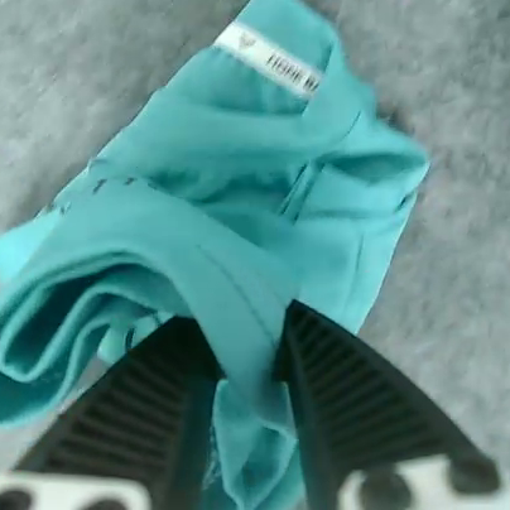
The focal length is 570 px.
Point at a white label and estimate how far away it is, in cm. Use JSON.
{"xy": [240, 39], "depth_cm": 20.2}
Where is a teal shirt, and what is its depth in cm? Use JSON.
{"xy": [256, 191], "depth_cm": 18.9}
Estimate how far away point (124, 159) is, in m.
0.183
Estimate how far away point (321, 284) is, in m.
0.183
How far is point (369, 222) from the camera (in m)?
0.190
